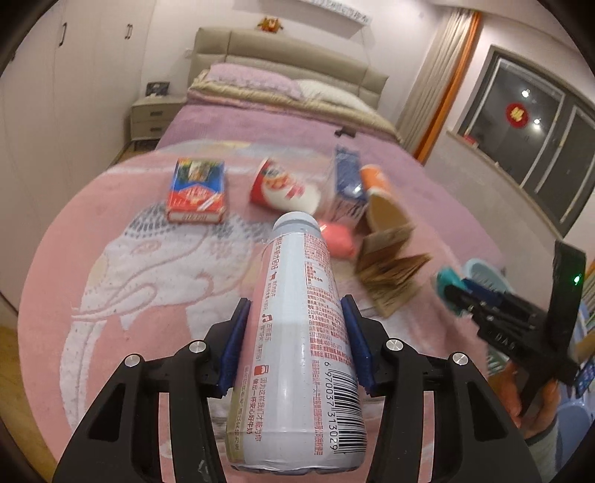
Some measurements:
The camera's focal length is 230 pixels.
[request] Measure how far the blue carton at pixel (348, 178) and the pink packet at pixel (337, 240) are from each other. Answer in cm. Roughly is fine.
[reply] 7 cm
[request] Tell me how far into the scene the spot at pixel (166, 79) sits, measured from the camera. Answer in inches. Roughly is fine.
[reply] 55 in
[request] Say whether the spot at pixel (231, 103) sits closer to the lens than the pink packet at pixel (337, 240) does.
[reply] no
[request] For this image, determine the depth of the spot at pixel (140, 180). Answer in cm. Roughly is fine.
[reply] 23 cm
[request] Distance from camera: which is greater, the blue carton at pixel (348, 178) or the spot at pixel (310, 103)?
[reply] the spot at pixel (310, 103)
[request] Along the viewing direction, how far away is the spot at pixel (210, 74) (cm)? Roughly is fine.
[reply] 112 cm
